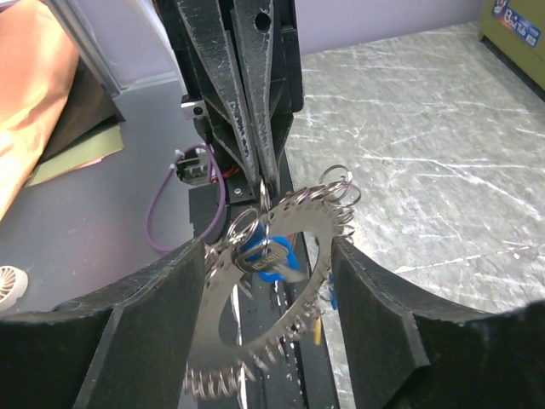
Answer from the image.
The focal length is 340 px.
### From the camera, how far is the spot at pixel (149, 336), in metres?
0.085 m.

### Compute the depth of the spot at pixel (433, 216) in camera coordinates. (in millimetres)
The depth is 462 mm.

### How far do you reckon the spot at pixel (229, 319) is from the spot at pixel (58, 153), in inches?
Roughly 18.8 in.

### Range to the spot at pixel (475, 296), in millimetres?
I'd estimate 395 mm.

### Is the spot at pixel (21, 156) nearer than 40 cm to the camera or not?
No

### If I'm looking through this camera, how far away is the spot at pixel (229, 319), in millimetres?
About 415 mm.

